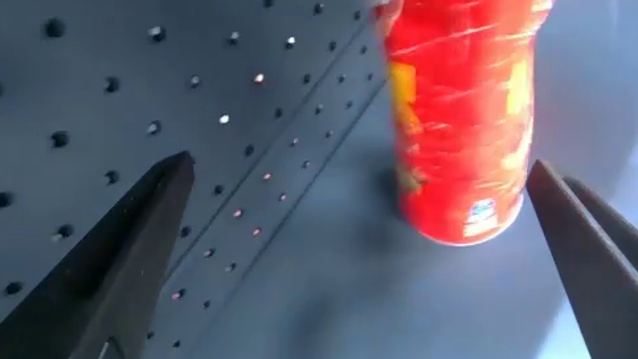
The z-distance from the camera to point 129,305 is 3.5 in.
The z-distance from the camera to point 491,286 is 9.0 in.
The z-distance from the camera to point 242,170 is 8.9 in.
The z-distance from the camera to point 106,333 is 3.1 in.
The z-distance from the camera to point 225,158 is 8.4 in.
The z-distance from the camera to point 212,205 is 8.5 in.
